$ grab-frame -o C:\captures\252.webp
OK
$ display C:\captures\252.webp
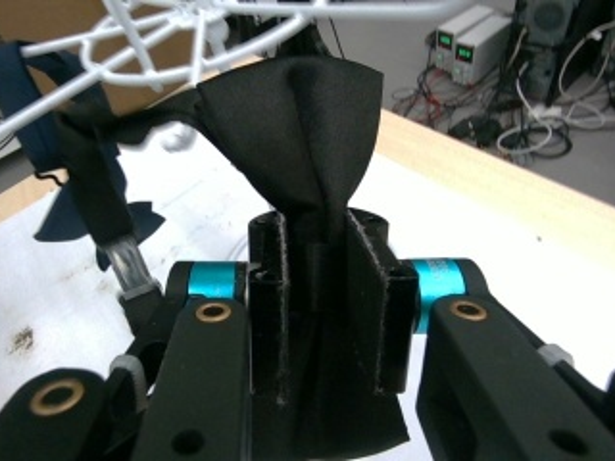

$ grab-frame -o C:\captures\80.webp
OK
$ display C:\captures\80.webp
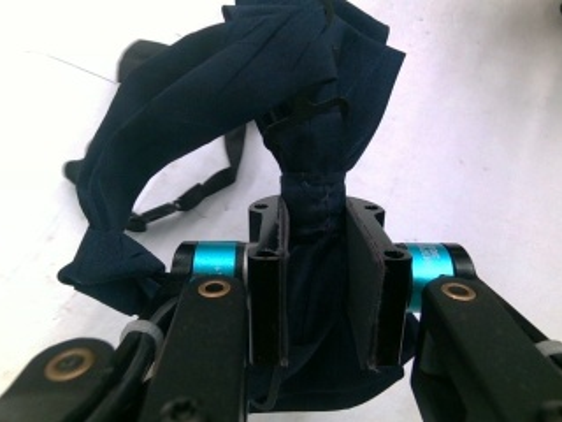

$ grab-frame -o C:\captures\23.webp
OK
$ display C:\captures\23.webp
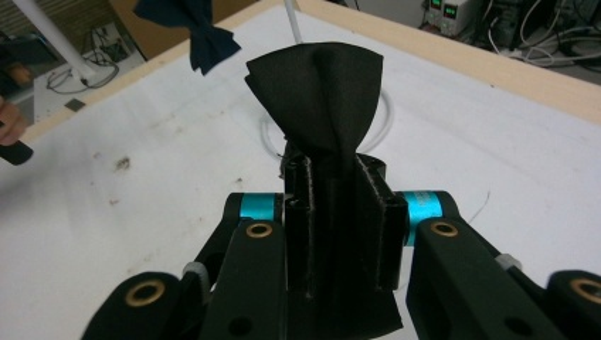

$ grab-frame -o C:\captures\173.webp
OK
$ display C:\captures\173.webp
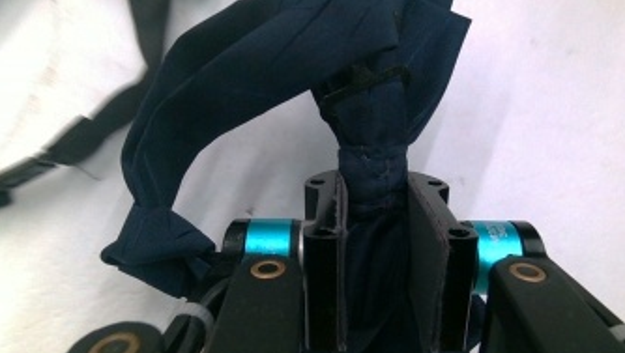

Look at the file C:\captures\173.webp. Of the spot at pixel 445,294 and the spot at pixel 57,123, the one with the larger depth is the spot at pixel 57,123.
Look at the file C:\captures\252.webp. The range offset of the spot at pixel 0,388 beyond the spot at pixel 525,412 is 10 inches.
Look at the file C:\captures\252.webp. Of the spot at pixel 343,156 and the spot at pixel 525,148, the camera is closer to the spot at pixel 343,156.
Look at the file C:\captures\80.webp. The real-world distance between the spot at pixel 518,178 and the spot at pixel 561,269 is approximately 2 inches.
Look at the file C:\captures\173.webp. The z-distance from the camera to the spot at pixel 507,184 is 5 inches.
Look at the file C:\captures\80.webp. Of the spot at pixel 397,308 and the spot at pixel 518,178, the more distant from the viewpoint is the spot at pixel 518,178.
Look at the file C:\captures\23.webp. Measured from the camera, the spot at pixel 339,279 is 3 inches away.
